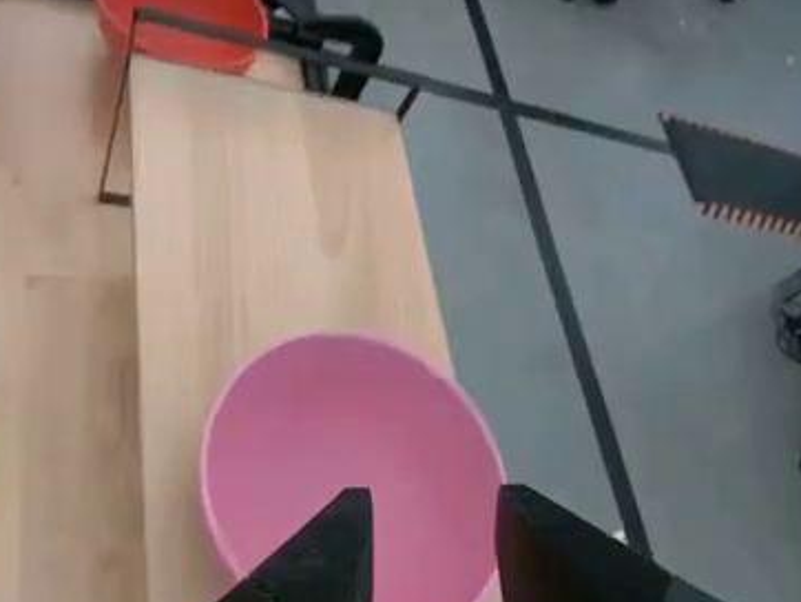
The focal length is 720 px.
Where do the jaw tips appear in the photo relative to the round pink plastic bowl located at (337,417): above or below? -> Below.
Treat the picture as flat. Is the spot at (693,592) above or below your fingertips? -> Below.
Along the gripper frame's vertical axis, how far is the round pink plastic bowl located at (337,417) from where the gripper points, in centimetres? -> 8.6 cm down.
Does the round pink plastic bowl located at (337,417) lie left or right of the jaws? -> Left.
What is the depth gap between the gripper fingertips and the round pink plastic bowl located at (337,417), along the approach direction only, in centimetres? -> 25.0 cm.
